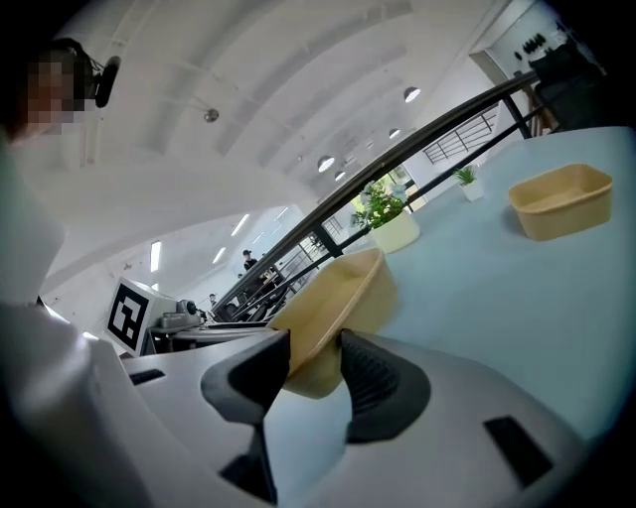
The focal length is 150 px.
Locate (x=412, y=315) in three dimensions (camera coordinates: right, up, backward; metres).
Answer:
(0.127, -0.076, -0.172)

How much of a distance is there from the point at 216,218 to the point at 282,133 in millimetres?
3005

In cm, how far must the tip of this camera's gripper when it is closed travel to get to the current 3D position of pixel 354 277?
9.8

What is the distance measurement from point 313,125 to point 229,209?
3591 millimetres

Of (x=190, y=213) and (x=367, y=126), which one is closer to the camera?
(x=190, y=213)

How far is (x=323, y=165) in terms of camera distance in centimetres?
356.1

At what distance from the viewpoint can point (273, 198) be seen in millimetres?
3928

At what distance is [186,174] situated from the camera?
182.5 centimetres

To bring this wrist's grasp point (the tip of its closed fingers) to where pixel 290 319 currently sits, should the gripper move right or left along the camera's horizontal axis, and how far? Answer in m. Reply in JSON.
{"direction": "left", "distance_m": 0.023}

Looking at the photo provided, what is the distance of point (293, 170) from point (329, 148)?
166.0 centimetres

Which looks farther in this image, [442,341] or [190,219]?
[190,219]

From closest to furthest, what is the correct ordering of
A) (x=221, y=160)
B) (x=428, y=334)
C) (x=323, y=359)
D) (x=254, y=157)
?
1. (x=323, y=359)
2. (x=428, y=334)
3. (x=221, y=160)
4. (x=254, y=157)

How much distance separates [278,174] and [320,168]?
6.300ft

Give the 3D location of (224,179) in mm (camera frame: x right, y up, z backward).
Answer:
(-1891, 1619, -2573)

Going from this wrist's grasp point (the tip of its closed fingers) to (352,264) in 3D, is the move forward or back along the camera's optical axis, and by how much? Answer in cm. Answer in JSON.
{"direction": "forward", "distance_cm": 7.3}

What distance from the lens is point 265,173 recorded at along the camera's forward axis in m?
4.030

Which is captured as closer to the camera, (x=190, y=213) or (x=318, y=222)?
(x=318, y=222)

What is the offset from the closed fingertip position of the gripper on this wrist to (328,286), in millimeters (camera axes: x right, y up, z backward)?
(22, 17, -83)

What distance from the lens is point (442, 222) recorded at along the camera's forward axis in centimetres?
30.7

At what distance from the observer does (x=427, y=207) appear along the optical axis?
0.455 m

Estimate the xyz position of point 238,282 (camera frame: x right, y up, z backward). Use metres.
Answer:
(-0.653, -0.200, -1.155)

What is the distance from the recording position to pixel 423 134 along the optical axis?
1.506 ft

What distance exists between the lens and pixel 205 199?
2049 millimetres

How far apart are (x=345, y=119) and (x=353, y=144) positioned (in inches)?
51.14

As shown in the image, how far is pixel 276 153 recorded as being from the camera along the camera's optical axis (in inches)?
151.55

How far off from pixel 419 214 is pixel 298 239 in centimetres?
60.2

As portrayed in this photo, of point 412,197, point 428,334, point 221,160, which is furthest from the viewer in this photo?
point 221,160
